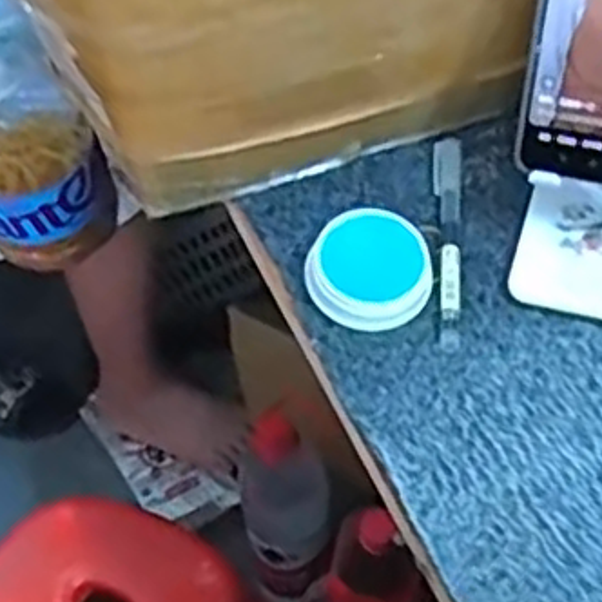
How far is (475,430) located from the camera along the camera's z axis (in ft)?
1.546

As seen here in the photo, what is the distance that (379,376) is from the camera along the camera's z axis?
0.490 metres

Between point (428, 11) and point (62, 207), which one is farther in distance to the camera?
point (62, 207)

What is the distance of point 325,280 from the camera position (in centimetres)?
50.9

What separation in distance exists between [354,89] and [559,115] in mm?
107

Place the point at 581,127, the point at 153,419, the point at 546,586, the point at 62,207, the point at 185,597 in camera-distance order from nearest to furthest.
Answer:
the point at 546,586 < the point at 581,127 < the point at 62,207 < the point at 185,597 < the point at 153,419

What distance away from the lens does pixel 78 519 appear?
40.98 inches

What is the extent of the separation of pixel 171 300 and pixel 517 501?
0.834 metres

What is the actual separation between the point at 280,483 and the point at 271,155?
46.9cm

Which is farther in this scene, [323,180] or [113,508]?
[113,508]

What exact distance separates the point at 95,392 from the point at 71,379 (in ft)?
0.141

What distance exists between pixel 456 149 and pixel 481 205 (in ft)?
0.148

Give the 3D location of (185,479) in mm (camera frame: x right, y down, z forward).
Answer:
(-129, 200, 1180)

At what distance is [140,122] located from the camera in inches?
20.82

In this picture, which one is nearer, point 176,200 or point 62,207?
point 176,200

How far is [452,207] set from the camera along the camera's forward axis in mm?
549

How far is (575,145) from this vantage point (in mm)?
491

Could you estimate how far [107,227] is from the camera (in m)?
0.783

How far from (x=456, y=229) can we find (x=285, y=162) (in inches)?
3.98

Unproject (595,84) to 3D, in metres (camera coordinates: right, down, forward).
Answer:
(0.140, -0.103, 0.475)

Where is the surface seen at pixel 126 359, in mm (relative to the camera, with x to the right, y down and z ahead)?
(-207, 69, 1242)

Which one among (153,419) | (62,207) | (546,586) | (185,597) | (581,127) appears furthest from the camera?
(153,419)

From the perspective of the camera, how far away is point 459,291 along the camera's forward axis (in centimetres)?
51.4
